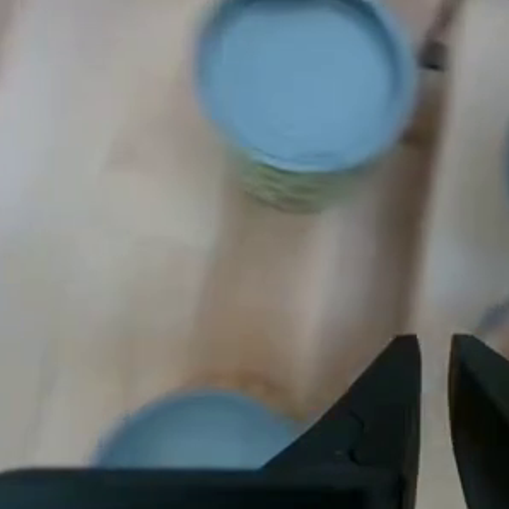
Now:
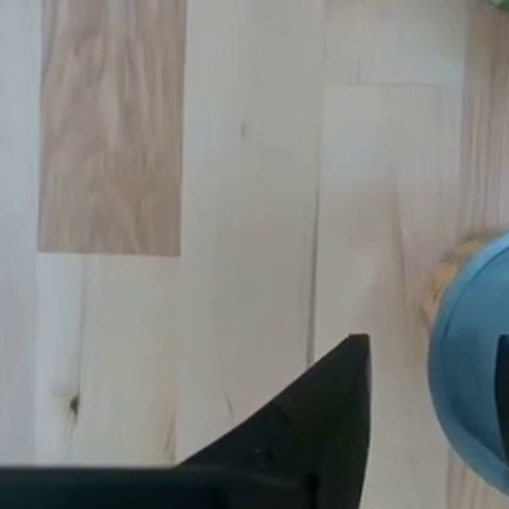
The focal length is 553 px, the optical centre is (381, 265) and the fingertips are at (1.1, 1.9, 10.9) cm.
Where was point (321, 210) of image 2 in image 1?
[65, 339]
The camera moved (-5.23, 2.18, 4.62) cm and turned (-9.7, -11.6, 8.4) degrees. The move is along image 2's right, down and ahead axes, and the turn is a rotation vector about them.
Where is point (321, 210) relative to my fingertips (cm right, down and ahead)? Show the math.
Same point in image 1: (65, 339)
Lens distortion: small
Corrected for the turn = (65, 339) rotated by (9.7, 11.6, -8.4) degrees = (209, 276)
Disparity in x = 209 - 321 = -112 px
Pixels from centre = 209 - 381 = -172 px
Depth = (focal length * move right - pixels from centre * move ahead) / disparity = (553 * (-5.23) - (-172) * 4.62) / (-112) = (-2892.19 - (-794.64)) / (-112) = -2097.55 / (-112) = 18.7 cm
Right of the camera = (x - centre x) * depth / focal length = (321 - 381) * 18.7 / 553 = -2.0 cm
Down from the camera = (y - centre y) * depth / focal length = (210 - 265) * 18.7 / 553 = -1.9 cm
From the fingertips = (right, down, depth) - fingertips = (-2.0, -1.9, 18.7) - (1.1, 1.9, 10.9) = (-3.1, -3.8, 7.8) cm
If I closed now, would that point be between the fingertips? no
